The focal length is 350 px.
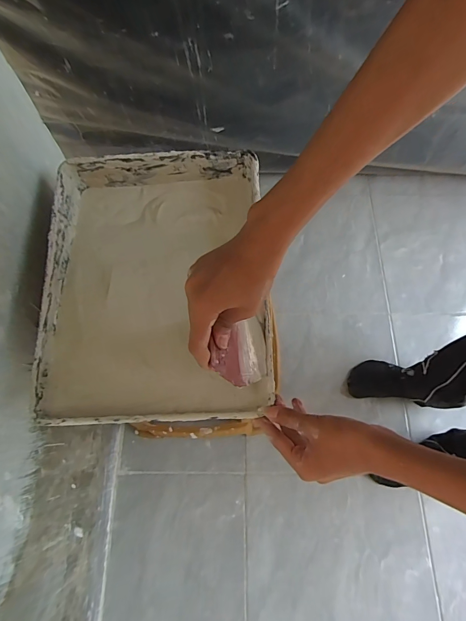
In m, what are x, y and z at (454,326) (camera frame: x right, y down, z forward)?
(0.590, 0.042, 0.929)

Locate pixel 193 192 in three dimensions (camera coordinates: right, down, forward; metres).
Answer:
(-0.059, -0.178, 0.523)

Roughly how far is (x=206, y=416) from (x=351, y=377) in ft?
1.902

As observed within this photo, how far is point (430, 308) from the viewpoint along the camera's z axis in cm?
94.9

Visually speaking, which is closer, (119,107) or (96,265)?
(96,265)

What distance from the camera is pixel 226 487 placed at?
2.620 ft

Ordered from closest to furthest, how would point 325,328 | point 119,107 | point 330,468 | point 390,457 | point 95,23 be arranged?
point 390,457, point 330,468, point 95,23, point 119,107, point 325,328

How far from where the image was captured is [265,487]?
0.797 meters

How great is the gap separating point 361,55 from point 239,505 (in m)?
0.971

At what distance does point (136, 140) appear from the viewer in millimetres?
952

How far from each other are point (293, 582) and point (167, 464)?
36.1 cm

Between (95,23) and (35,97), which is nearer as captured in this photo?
(95,23)

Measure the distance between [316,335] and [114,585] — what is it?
2.356 ft

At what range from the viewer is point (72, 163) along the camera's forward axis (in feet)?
1.585

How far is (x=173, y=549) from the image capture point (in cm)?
76.1

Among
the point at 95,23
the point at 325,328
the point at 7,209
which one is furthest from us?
the point at 325,328

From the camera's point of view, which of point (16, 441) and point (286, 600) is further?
point (286, 600)

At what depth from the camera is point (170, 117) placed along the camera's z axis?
82.7 centimetres

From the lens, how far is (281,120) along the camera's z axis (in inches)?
33.14

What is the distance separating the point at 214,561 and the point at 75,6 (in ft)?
3.520

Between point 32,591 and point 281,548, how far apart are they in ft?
1.587

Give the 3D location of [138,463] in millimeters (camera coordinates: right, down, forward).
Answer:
(-224, 361, 821)

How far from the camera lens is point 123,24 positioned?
1.979 ft
